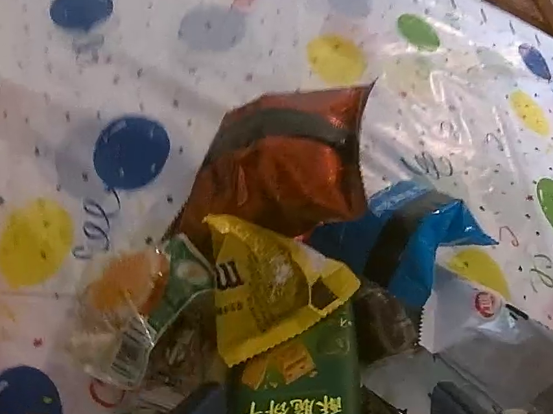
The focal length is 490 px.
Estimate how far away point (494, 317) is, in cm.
20.3
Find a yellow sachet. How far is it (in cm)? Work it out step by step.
Location: (277, 286)
Endpoints: (215, 291), (355, 276)
Span in the image = sqrt((355 - 215)^2 + (291 - 276)^2) = 141 px
True span ≈ 5.5 cm
Depth = focal length * true span / span in the image = 490 * 5.5 / 141 = 19.1 cm
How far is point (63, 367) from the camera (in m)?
0.170
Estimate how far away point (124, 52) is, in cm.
23.9
